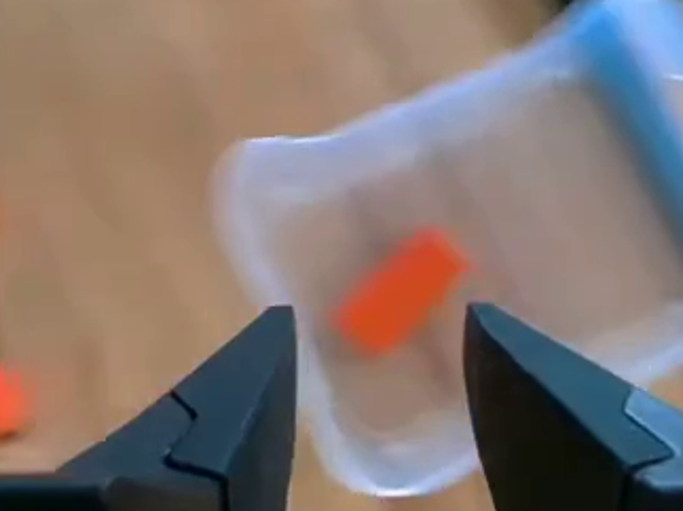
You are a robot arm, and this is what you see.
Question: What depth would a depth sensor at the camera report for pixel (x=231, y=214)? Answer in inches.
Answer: 13.3

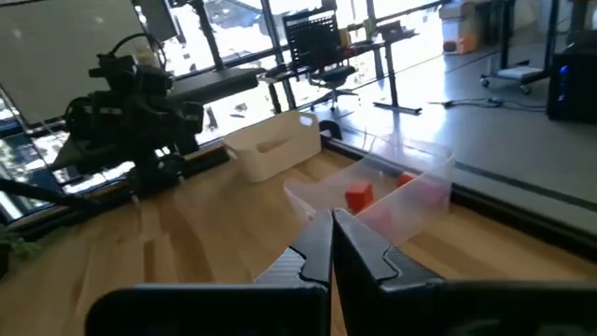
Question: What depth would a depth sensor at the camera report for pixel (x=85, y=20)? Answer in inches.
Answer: 93.4

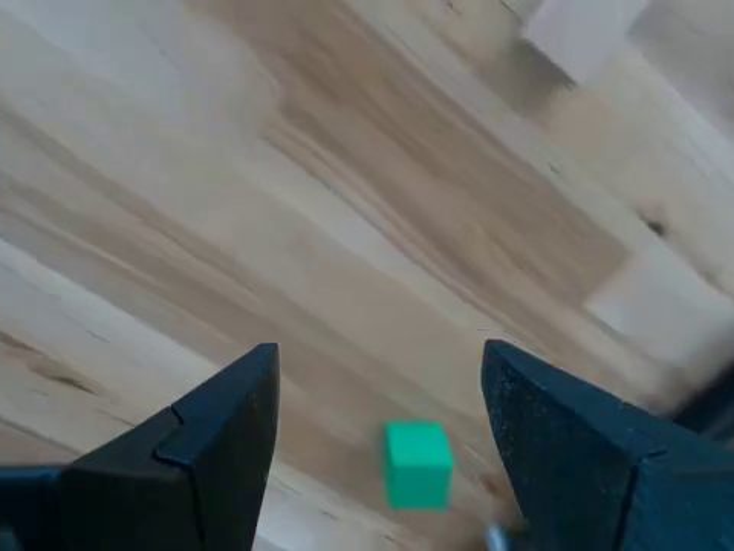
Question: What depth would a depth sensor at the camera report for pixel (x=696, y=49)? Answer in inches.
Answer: 8.3

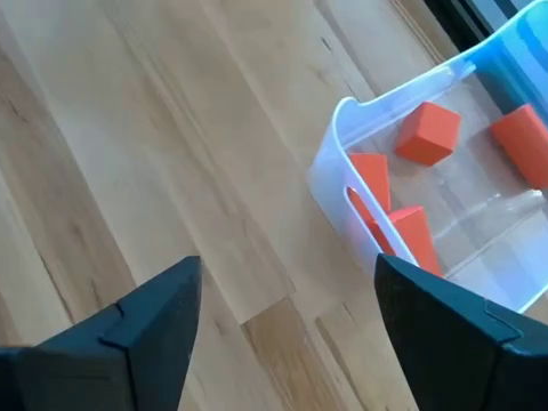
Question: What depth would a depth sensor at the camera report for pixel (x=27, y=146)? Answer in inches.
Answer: 9.5

